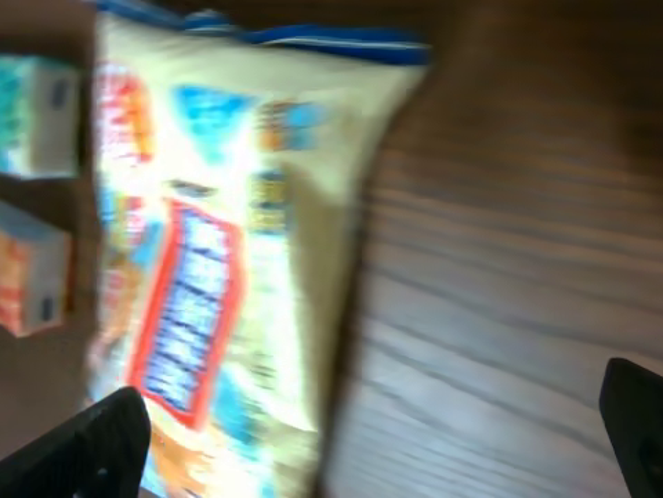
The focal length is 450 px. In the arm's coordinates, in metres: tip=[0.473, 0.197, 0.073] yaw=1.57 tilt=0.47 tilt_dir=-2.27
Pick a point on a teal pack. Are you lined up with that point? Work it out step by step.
Teal pack: pixel (4, 96)
Going straight down, the gripper lands at: (435, 315)
Error right in the picture ≈ -0.185 m
Error up in the picture ≈ 0.086 m
Picture right, in the arm's axes = (cos(yaw), sin(yaw)) = (cos(1.57), sin(1.57)) = (0.001, 1.000)
Picture up, in the arm's axes = (-sin(yaw), cos(yaw)) = (-1.000, 0.001)
Move = error right × picture right + error up × picture up = -0.185 × (0.001, 1.000) + 0.086 × (-1.000, 0.001) = (-0.086, -0.185) m
Goal = tip + move = (0.473, 0.197) + (-0.086, -0.185) = (0.387, 0.012) m
Length of the move = √((-0.086)² + (-0.185)²) = 0.204 m
Lined up (within 0.02 m)? 0.204 ≥ 0.02, so no
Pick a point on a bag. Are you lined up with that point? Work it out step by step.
Bag: pixel (243, 116)
Going straight down, the gripper lands at: (435, 315)
Error right in the picture ≈ -0.050 m
Error up in the picture ≈ 0.068 m
Picture right, in the arm's axes = (cos(yaw), sin(yaw)) = (cos(1.57), sin(1.57)) = (0.001, 1.000)
Picture up, in the arm's axes = (-sin(yaw), cos(yaw)) = (-1.000, 0.001)
Move = error right × picture right + error up × picture up = -0.050 × (0.001, 1.000) + 0.068 × (-1.000, 0.001) = (-0.068, -0.050) m
Goal = tip + move = (0.473, 0.197) + (-0.068, -0.050) = (0.405, 0.147) m
Length of the move = √((-0.068)² + (-0.050)²) = 0.084 m
Lined up (within 0.02 m)? 0.084 ≥ 0.02, so no
